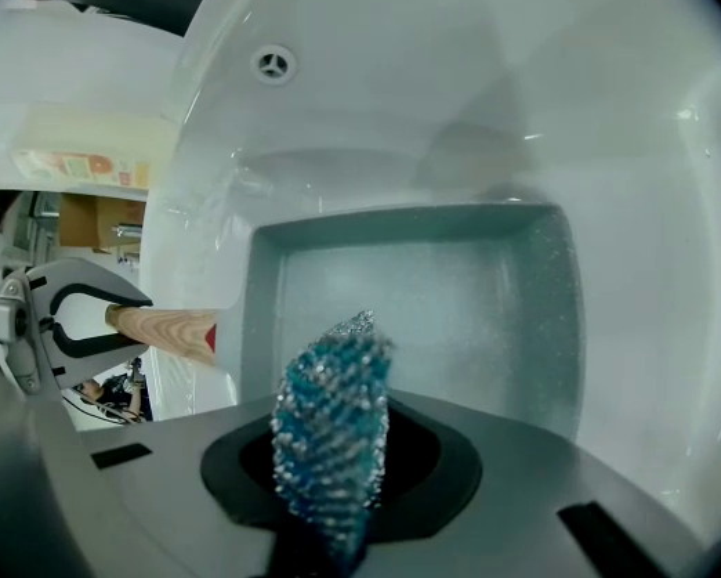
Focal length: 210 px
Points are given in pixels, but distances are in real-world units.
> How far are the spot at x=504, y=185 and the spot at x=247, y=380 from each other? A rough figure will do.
222 mm
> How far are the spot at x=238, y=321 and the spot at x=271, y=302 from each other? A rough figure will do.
32 mm
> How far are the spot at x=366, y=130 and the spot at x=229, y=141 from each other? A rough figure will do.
115 mm
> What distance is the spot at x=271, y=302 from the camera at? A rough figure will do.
151 mm
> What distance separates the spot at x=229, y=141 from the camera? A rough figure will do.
136 mm
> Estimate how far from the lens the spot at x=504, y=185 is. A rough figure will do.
122 mm
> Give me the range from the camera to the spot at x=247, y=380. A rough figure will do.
123 mm
